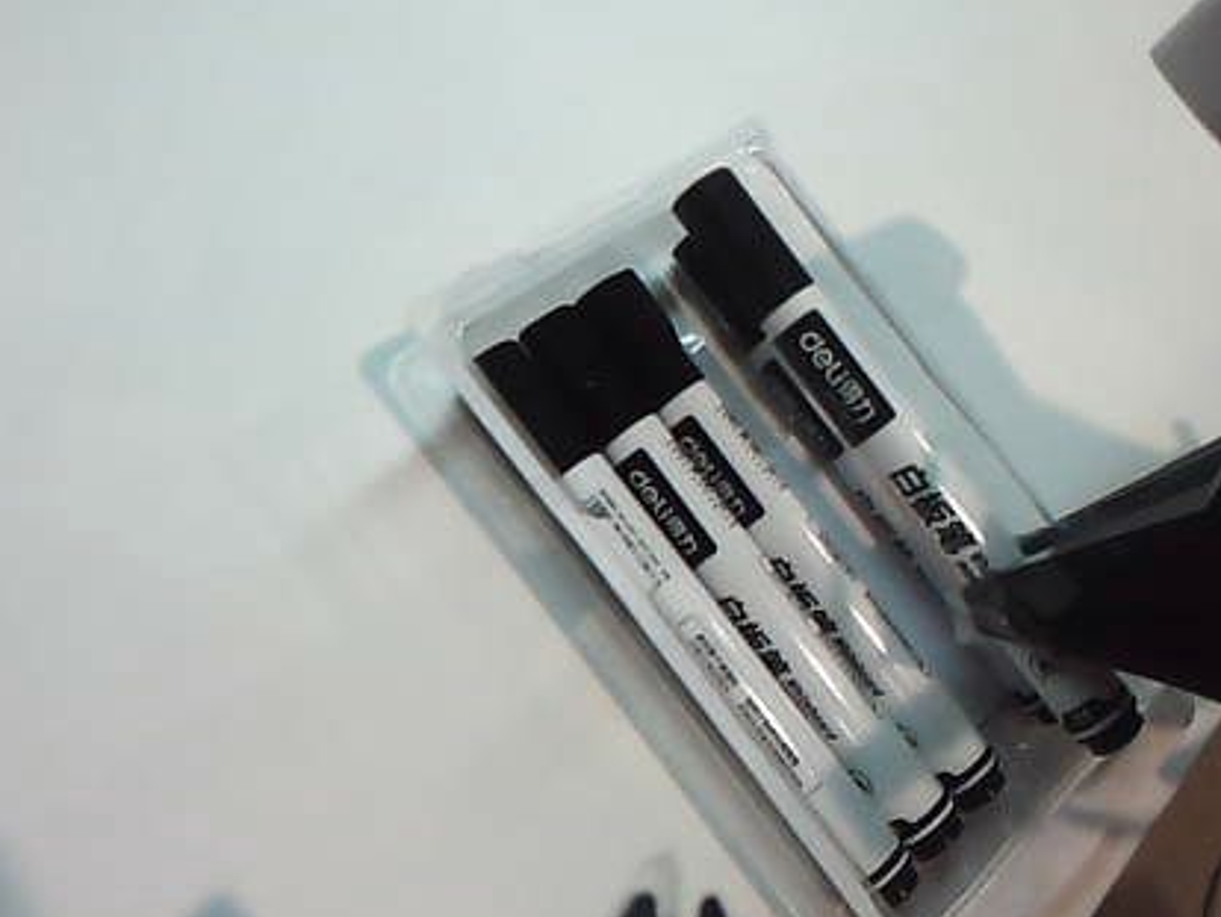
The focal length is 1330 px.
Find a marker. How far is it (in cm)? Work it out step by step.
Pixel: (738, 685)
Opposite edges: (485, 355), (899, 900)
Size in the image = √((899 − 485)² + (900 − 355)²) = 684 px
Physical size ≈ 14.0 cm
Depth = focal length × physical size ÷ size in the image = 1330 × 14.0 ÷ 684 = 27.2 cm
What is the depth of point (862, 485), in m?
0.310
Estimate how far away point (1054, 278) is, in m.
0.379
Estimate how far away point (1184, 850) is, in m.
1.238
